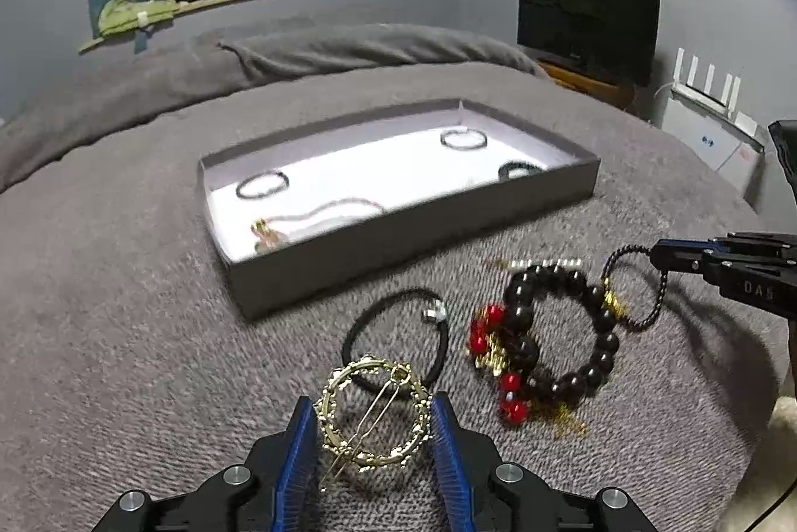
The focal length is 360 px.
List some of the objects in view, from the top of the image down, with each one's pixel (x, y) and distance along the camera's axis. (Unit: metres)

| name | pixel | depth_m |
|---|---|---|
| black ring bracelet | [505, 171] | 0.284 |
| gray box | [260, 284] | 0.168 |
| black ring bracelet | [436, 314] | 0.167 |
| black ring bracelet | [623, 318] | 0.189 |

